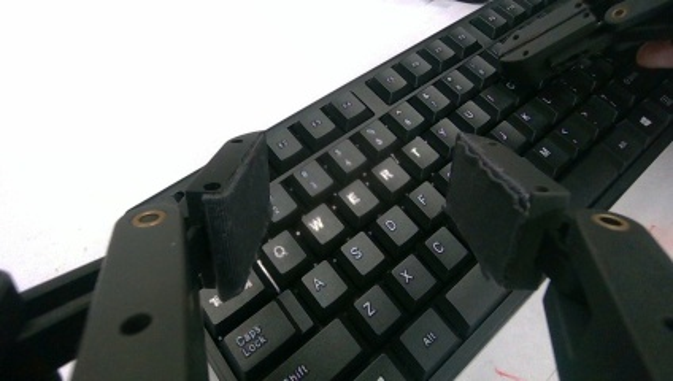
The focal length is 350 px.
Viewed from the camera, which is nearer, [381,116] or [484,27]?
[381,116]

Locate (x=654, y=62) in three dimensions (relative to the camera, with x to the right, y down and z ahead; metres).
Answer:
(0.140, -0.056, 0.150)

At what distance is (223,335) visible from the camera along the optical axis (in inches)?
4.78

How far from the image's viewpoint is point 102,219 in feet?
0.507

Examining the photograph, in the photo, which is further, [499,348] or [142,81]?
[142,81]

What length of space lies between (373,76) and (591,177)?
11.4cm

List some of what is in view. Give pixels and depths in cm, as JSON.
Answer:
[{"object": "keyboard", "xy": [397, 230], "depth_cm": 13.9}]

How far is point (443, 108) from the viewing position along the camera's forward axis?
0.558ft

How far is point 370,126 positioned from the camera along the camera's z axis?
0.162 meters

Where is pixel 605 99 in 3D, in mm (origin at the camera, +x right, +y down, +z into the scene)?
(143, -49, 181)

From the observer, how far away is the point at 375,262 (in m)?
0.133

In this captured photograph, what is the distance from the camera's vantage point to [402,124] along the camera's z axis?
16.3cm

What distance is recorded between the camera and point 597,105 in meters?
0.179

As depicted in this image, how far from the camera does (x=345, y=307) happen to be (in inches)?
5.06

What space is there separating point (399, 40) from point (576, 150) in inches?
4.89

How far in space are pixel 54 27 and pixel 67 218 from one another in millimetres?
137

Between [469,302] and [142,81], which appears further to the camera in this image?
[142,81]
